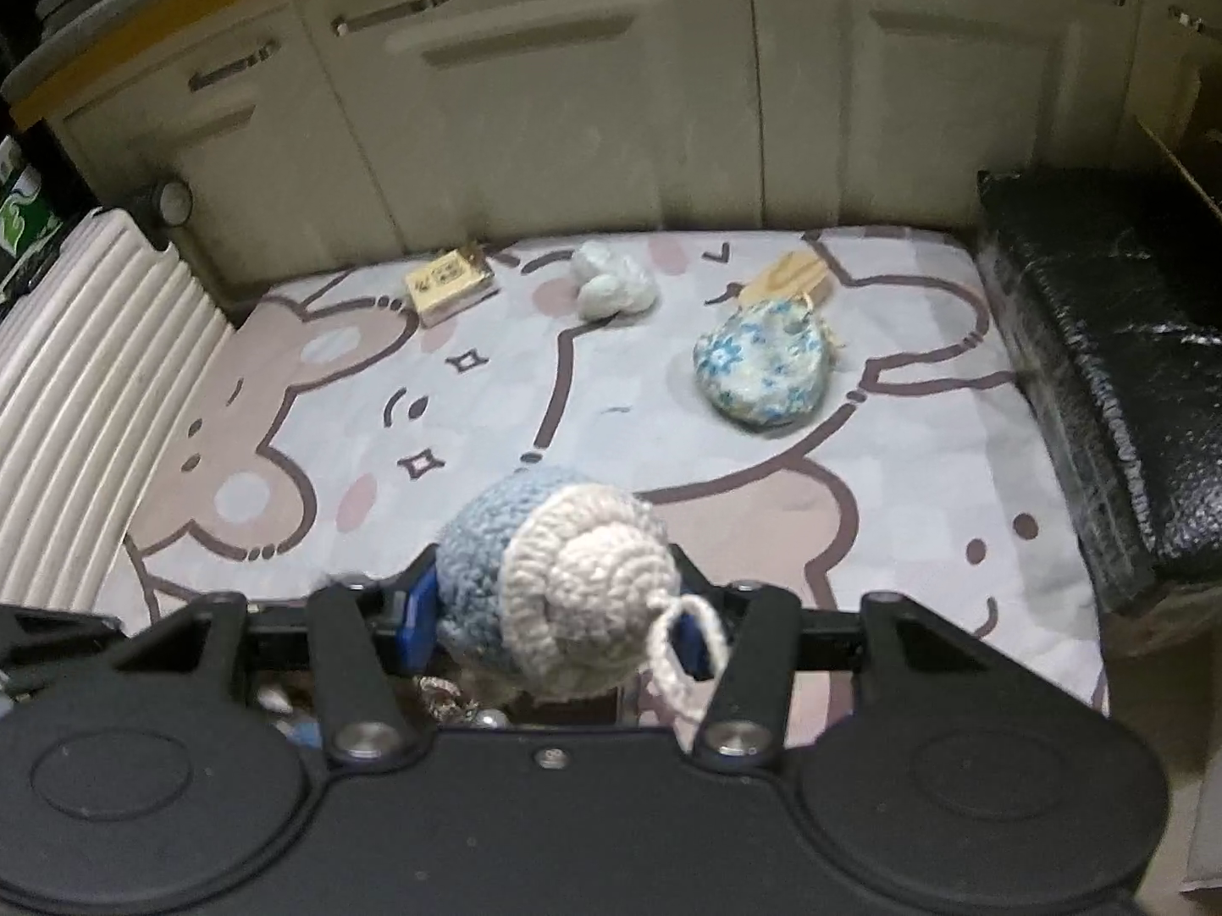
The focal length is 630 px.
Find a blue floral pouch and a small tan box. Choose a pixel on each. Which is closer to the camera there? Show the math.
Blue floral pouch: at (765, 366), depth ≈ 39.0 cm
Small tan box: at (452, 284), depth ≈ 53.4 cm
Depths: 39.0 < 53.4
Closer to the camera: blue floral pouch
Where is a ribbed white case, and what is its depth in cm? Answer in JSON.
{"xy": [35, 424], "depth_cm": 38.5}
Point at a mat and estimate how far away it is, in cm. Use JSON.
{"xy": [628, 424], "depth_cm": 41.9}
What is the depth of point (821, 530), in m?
0.34
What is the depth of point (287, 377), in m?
0.54
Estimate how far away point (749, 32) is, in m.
0.39
